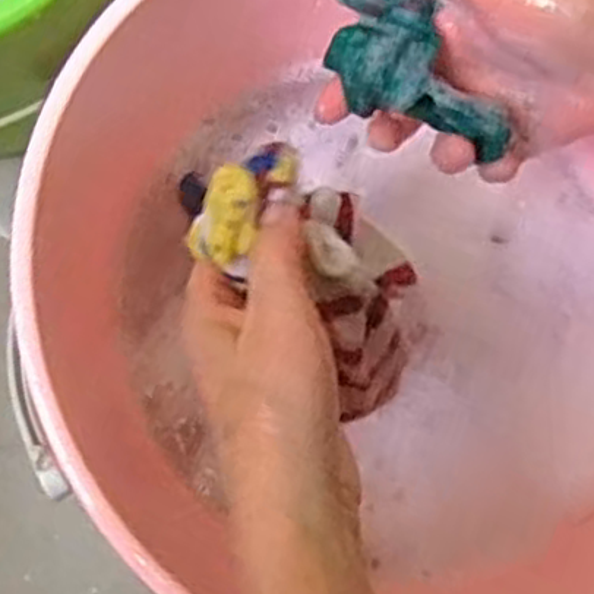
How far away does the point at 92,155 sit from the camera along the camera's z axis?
624 millimetres

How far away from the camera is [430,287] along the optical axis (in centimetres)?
54.0

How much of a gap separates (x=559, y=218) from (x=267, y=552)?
313 mm

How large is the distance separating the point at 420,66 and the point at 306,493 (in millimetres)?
175

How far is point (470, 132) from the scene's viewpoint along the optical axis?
1.264ft

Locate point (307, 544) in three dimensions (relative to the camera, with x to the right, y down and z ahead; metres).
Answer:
(0.003, 0.076, 0.311)

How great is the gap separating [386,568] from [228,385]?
0.715 ft

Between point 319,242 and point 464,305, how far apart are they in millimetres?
190

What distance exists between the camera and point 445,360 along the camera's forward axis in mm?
531

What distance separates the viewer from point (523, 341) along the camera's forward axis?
53.3cm

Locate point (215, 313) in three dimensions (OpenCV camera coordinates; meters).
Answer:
(-0.030, 0.006, 0.357)

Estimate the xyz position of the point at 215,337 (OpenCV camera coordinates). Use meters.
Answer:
(-0.030, 0.014, 0.348)

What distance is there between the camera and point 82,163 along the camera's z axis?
0.623m

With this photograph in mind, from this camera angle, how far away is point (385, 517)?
0.518m

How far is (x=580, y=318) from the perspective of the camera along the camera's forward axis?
53.4 cm

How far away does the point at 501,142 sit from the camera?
0.388 meters
